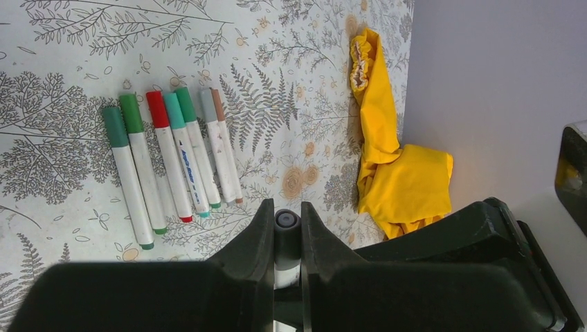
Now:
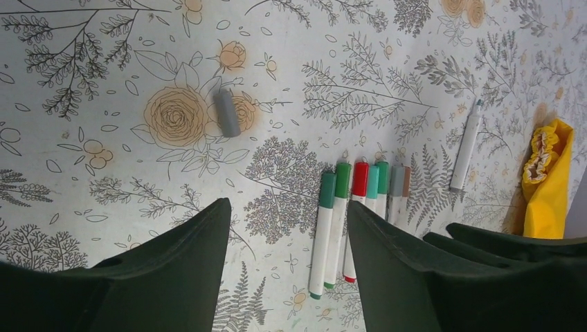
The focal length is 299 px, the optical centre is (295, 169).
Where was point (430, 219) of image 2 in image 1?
[267, 141]
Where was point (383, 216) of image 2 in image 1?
[202, 145]
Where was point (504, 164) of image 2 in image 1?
[331, 77]
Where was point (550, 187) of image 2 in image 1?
[374, 90]
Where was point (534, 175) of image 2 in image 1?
[358, 82]
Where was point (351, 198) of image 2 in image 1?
[155, 132]
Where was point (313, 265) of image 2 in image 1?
[132, 215]
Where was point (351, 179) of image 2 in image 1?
[147, 111]
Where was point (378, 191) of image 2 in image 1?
[185, 119]
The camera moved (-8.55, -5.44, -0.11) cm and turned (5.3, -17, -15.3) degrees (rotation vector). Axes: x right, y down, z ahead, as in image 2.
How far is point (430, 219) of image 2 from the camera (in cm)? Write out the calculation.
Same point in image 1: (267, 141)
Lens distortion: small
Corrected for the turn = (267, 141) rotated by (-5.3, 17, 15.3) degrees = (360, 174)
Disparity in x = 360 - 430 = -70 px
Pixels from centre = 360 - 295 = 65 px
Depth = (focal length × move right - pixels from centre × move ahead) / disparity = (299 × (-8.55) - 65 × (-0.11)) / (-70) = (-2556.45 - (-7.15)) / (-70) = -2549.3 / (-70) = 36.4 cm
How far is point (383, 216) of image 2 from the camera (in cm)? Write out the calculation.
Same point in image 1: (202, 145)
Lens distortion: small
Corrected for the turn = (202, 145) rotated by (-5.3, 17, 15.3) degrees = (298, 162)
Disparity in x = 298 - 383 = -85 px
Pixels from centre = 298 - 295 = 3 px
Depth = (focal length × move right - pixels from centre × move ahead) / disparity = (299 × (-8.55) - 3 × (-0.11)) / (-85) = (-2556.45 - (-0.33)) / (-85) = -2556.12 / (-85) = 30.1 cm
